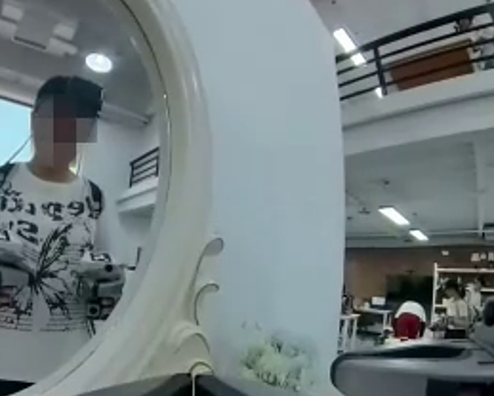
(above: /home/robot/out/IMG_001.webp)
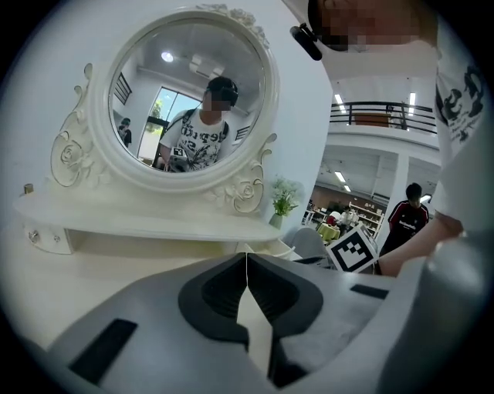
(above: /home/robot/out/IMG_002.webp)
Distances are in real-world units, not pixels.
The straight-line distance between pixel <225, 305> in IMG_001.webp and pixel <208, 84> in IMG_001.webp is 34.9 cm.
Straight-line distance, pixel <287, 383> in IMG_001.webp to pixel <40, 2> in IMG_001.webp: 59.2 cm.
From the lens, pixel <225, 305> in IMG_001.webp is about 42.0 cm away.
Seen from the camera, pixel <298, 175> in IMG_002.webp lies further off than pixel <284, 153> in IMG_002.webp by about 12.8 cm.
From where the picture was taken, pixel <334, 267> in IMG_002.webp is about 15.4 cm away.
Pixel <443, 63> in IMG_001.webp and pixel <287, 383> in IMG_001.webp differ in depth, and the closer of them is pixel <287, 383> in IMG_001.webp.
